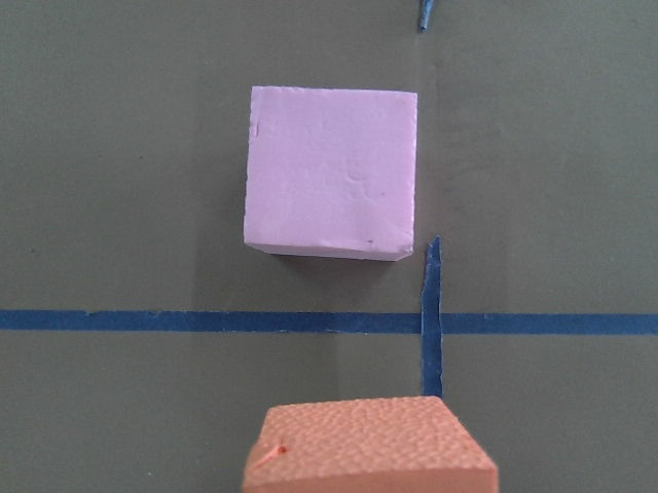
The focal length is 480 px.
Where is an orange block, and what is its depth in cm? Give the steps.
Position in the image: (398, 444)
Endpoints: (256, 444), (477, 444)
Apparent size = 477 - 256 = 221 px
True size ~ 5.3 cm
Depth = focal length * true size / apparent size = 480 * 5.3 / 221 = 11.5 cm
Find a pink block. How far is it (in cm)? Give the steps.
Position in the image: (332, 163)
Endpoints: (248, 170), (413, 176)
Apparent size = sqrt((413 - 248)**2 + (176 - 170)**2) = 165 px
True size ~ 6.1 cm
Depth = focal length * true size / apparent size = 480 * 6.1 / 165 = 17.7 cm
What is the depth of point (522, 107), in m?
0.236
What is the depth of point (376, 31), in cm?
24.0
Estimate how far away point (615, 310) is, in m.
0.227
